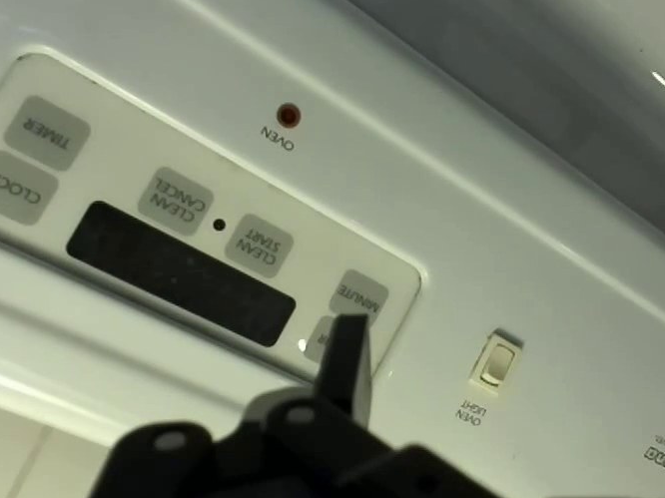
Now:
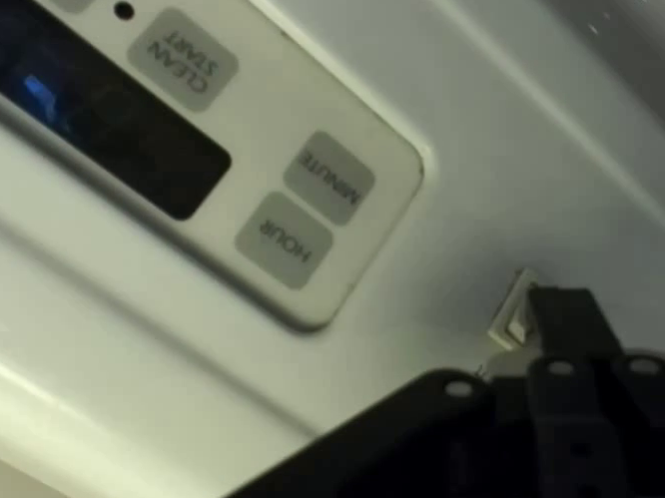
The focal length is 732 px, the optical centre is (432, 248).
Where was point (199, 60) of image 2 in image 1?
[268, 243]
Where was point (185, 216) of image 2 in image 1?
[271, 343]
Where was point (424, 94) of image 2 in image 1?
[419, 228]
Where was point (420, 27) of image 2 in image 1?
[413, 182]
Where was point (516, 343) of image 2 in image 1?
[491, 385]
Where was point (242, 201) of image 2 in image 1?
[305, 326]
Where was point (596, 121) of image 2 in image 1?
[546, 213]
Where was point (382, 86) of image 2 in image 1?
[389, 231]
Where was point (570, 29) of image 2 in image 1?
[527, 144]
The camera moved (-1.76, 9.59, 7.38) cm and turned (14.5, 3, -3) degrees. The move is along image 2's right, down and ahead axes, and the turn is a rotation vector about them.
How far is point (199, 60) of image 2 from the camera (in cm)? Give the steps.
Match in image 1: (268, 243)
Lens distortion: small
Without the rotation = (268, 243) rotated by (-14.5, -3, 3) degrees = (217, 423)
Shift in y = 423 − 60 = 363 px
Pixels from centre = 423 − 248 = 175 px
Depth = (focal length × move down − pixels from centre × move ahead) ÷ shift = (732 × 9.59 − 175 × 7.38) ÷ 363 = (7019.88 − 1291.5) ÷ 363 = 5728.38 ÷ 363 = 15.8 cm
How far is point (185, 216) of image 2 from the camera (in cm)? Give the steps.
Match in image 1: (271, 343)
Lens distortion: small
Without the rotation = (271, 343) rotated by (-14.5, -3, 3) degrees = (207, 534)
Shift in y = 534 − 216 = 318 px
Pixels from centre = 534 − 248 = 286 px
Depth = (focal length × move down − pixels from centre × move ahead) ÷ shift = (732 × 9.59 − 286 × 7.38) ÷ 318 = (7019.88 − 2110.68) ÷ 318 = 4909.2 ÷ 318 = 15.4 cm
